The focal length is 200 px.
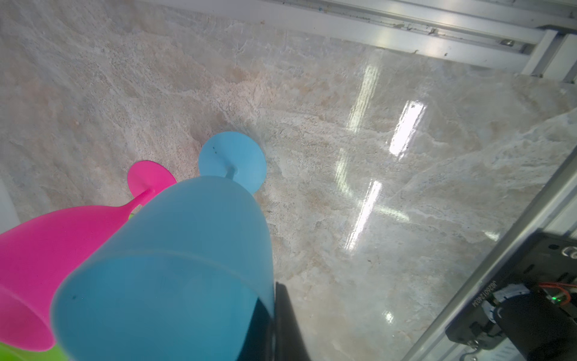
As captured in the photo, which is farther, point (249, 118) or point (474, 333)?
point (474, 333)

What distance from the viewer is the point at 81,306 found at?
8.0 centimetres

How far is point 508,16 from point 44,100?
19.87 inches

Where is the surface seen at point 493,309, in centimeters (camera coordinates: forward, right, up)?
(27.1, 29.8, -16.2)

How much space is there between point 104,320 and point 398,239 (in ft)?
0.98

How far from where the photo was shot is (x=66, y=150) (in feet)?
0.91

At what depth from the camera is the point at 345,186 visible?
246 mm

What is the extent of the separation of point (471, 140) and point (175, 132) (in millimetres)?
324

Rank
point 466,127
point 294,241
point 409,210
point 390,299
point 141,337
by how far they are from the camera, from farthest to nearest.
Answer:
point 390,299 > point 294,241 > point 409,210 > point 466,127 > point 141,337

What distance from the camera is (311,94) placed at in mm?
209

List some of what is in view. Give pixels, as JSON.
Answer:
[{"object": "light blue wine glass", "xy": [187, 250]}]

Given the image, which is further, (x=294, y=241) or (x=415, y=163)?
(x=294, y=241)

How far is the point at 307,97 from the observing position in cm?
21.1

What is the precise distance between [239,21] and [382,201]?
0.791 feet

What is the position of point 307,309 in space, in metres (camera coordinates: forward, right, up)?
(0.345, 0.059, -0.206)

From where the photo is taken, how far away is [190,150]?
25.2 centimetres

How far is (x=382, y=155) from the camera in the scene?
0.23m

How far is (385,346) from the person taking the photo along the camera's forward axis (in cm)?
35.9
